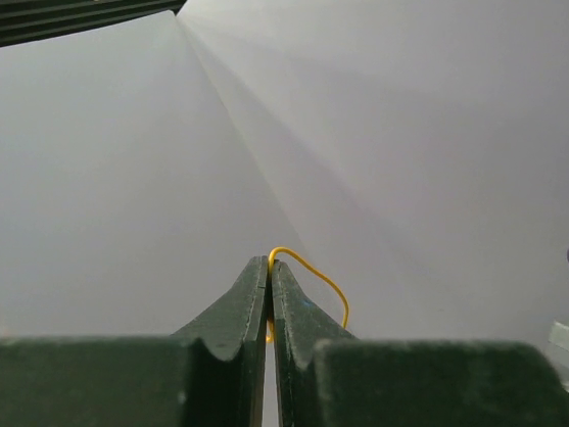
Looking at the point at <263, 191> and the point at <85, 249>, what sits nearer the lens is the point at <85, 249>.
From the lens, the point at <550, 4> is about 45.9 cm away.
The 3D distance between the point at <196, 69> and the point at <145, 290> comes to 50.0 cm.
The estimated depth of the point at <546, 173> from the camera is 56.2 cm.
